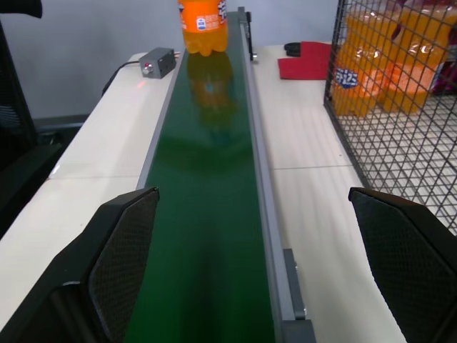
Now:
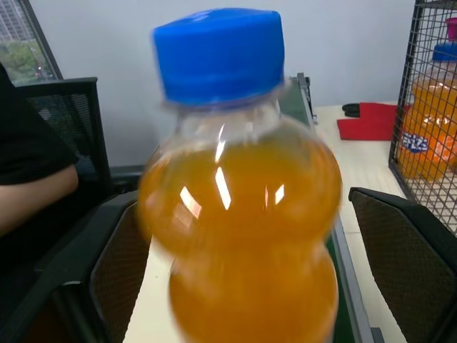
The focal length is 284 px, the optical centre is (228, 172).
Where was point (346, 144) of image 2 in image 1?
[285, 84]
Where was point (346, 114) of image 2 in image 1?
[287, 54]
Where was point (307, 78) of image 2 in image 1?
[248, 13]
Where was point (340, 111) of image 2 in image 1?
[282, 50]
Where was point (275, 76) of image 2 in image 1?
out of view
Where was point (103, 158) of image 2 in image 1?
[22, 107]
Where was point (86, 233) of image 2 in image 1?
on the gripper
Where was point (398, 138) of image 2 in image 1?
[332, 75]
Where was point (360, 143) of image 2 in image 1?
[298, 82]
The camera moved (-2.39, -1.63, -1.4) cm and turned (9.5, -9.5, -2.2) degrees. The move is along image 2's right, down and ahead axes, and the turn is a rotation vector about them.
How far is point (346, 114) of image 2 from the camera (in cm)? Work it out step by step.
Same point in image 1: (287, 54)
Lens distortion: small
With the camera's turn undone = (287, 54) rotated by (-9.5, 9.5, 2.2) degrees = (337, 105)
Parallax in x = 337 - 346 = -9 px, too small to triangulate
Depth by eye ≈ 54.3 cm
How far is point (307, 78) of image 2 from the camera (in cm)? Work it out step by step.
Same point in image 1: (248, 13)
Lens distortion: small
With the camera's turn undone = (248, 13) rotated by (-9.5, 9.5, 2.2) degrees = (298, 69)
Parallax in x = 298 - 307 = -9 px, too small to triangulate
Depth by eye ≈ 55.6 cm
